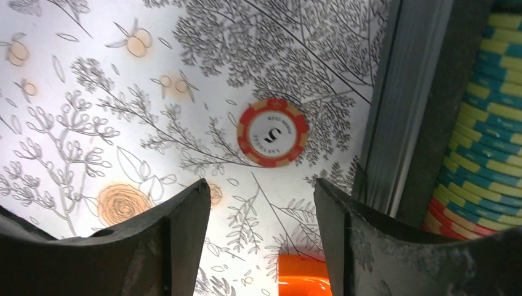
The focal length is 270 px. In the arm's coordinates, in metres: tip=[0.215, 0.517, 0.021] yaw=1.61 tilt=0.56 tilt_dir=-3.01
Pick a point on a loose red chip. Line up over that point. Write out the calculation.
Loose red chip: pixel (273, 133)
Spot straight below the gripper: (263, 174)
Offset right in the picture ≈ 0.006 m
Offset up in the picture ≈ 0.027 m
Picture right, in the arm's axes = (cos(yaw), sin(yaw)) = (cos(1.61), sin(1.61)) = (-0.039, 0.999)
Picture up, in the arm's axes = (-sin(yaw), cos(yaw)) = (-0.999, -0.039)
Move = offset right · picture right + offset up · picture up = 0.006 · (-0.039, 0.999) + 0.027 · (-0.999, -0.039) = (-0.027, 0.005) m
New position = tip + move = (0.215, 0.517) + (-0.027, 0.005) = (0.188, 0.522) m
Length of the move = √((-0.027)² + 0.005²) = 0.027 m
Lined up to begin with (within 0.02 m)? 0.027 ≥ 0.02, so no
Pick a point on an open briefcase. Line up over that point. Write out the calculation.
Open briefcase: pixel (393, 111)
Spot straight below the gripper: (263, 174)
Offset right in the picture ≈ 0.056 m
Offset up in the picture ≈ 0.045 m
Picture right, in the arm's axes = (cos(yaw), sin(yaw)) = (cos(1.61), sin(1.61)) = (-0.039, 0.999)
Picture up, in the arm's axes = (-sin(yaw), cos(yaw)) = (-0.999, -0.039)
Move = offset right · picture right + offset up · picture up = 0.056 · (-0.039, 0.999) + 0.045 · (-0.999, -0.039) = (-0.047, 0.054) m
New position = tip + move = (0.215, 0.517) + (-0.047, 0.054) = (0.168, 0.571) m
Length of the move = √((-0.047)² + 0.054²) = 0.072 m
Lined up to begin with (within 0.02 m)? 0.072 ≥ 0.02, so no
